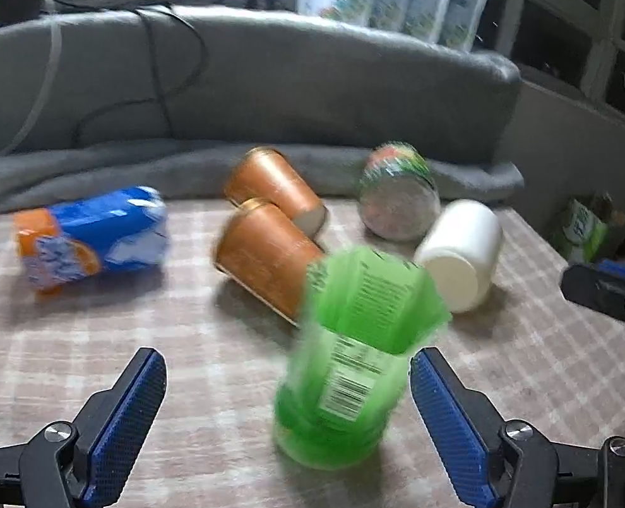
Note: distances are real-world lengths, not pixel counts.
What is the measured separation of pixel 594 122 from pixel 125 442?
0.847m

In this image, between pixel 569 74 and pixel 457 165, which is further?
pixel 569 74

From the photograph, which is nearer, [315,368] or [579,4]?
[315,368]

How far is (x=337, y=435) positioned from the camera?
0.173 m

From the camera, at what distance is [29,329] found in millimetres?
226

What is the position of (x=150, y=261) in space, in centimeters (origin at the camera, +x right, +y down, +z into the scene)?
(-12.8, 0.6, 28.8)

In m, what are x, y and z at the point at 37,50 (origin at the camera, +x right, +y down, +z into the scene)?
(-0.281, -0.211, 0.285)

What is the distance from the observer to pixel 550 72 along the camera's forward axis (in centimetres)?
138.2

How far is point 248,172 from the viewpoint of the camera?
0.354m

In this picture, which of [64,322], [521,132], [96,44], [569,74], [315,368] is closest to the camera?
[315,368]

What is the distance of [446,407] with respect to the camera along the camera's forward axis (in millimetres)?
91

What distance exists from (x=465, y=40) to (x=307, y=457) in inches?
25.15

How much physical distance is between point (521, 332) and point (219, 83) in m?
0.396

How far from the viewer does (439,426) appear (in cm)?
9.4

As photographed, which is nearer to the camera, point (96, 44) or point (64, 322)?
point (64, 322)

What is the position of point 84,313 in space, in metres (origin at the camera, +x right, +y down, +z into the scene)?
(-0.171, 0.045, 0.255)

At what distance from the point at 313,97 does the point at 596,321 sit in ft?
1.374

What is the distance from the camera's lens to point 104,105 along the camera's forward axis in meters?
0.351

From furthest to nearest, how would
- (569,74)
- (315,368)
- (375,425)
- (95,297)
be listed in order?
(569,74)
(95,297)
(375,425)
(315,368)

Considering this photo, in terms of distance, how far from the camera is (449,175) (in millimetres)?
478

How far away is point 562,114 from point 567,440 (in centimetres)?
56.1

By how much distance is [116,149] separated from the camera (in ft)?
1.219

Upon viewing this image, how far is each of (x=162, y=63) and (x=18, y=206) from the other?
0.711 ft
